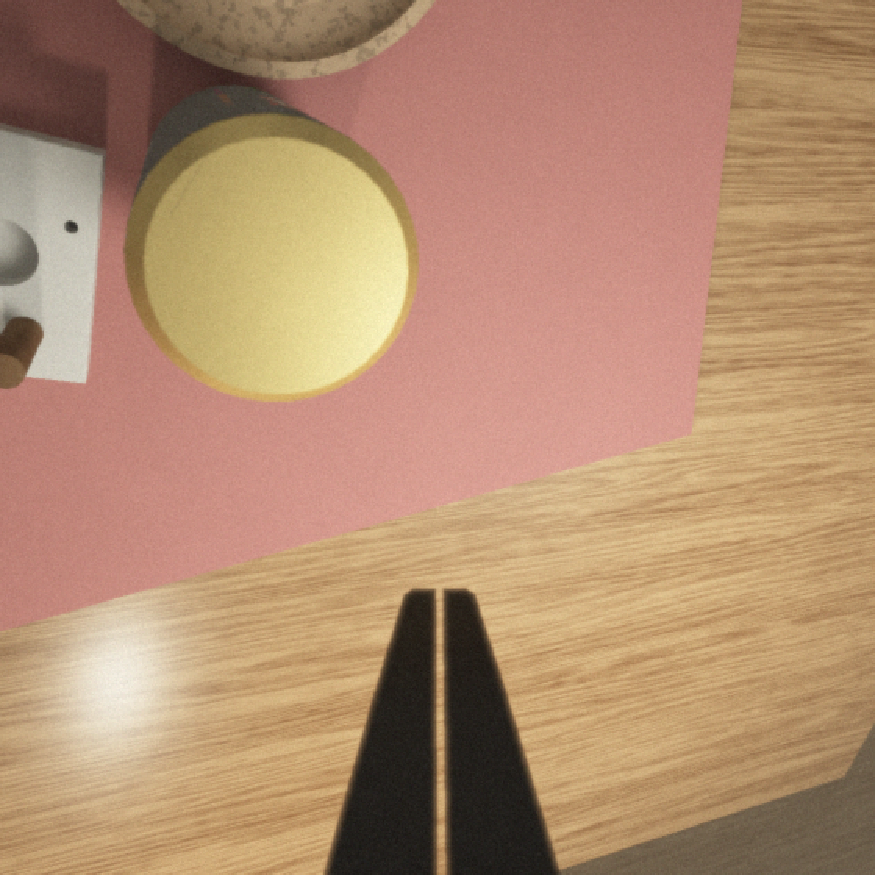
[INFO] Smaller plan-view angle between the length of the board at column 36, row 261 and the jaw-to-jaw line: 72°
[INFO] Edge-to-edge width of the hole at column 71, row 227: 0.4 cm
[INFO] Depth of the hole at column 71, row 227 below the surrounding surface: 0.9 cm
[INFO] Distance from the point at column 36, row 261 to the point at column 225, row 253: 13.7 cm
